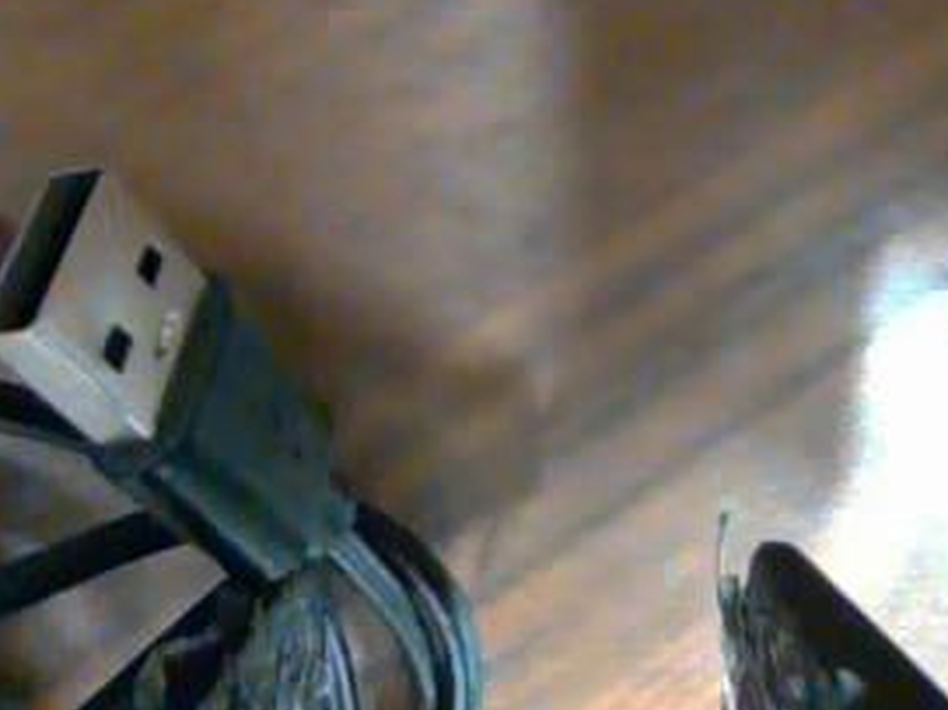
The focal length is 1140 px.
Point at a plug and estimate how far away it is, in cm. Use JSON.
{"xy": [120, 330], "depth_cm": 7.2}
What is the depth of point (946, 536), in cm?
13.0
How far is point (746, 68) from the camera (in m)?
0.10
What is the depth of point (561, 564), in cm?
11.0
